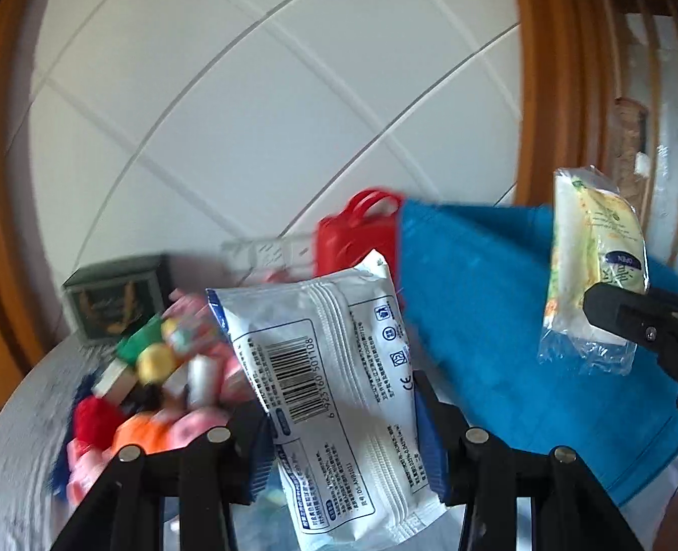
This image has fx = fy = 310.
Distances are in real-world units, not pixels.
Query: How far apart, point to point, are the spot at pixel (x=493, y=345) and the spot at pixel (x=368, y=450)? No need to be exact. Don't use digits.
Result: Two hundred ninety-six millimetres
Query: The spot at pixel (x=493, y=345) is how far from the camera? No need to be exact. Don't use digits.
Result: Three hundred thirty-two millimetres
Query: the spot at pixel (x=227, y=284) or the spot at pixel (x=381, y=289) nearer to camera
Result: The spot at pixel (x=381, y=289)
